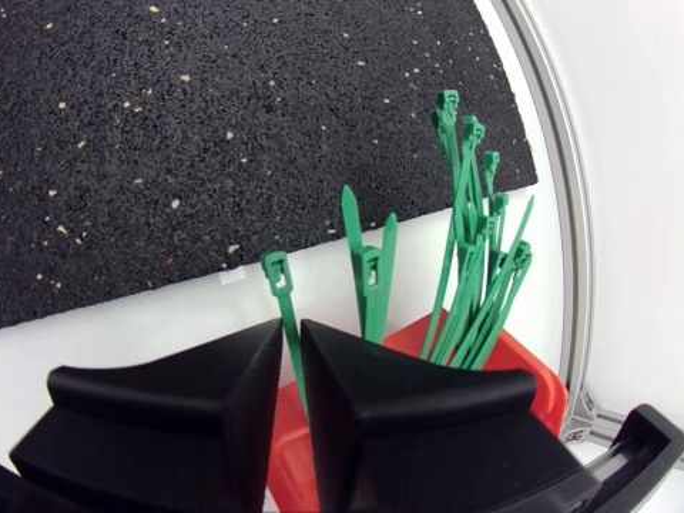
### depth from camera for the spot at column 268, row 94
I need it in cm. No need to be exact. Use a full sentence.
Looking through the camera, the spot at column 268, row 94 is about 16 cm away.

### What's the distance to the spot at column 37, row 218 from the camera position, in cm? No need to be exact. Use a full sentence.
The distance from the camera to the spot at column 37, row 218 is 11 cm.

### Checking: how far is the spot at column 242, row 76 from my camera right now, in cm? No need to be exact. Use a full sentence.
From where the picture was taken, the spot at column 242, row 76 is about 16 cm away.

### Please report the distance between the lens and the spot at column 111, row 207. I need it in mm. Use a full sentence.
Seen from the camera, the spot at column 111, row 207 lies at a depth of 130 mm.

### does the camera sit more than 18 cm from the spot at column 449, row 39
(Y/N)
Y.

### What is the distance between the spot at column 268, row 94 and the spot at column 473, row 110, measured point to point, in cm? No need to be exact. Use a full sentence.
Measured point to point, the spot at column 268, row 94 and the spot at column 473, row 110 are 18 cm apart.

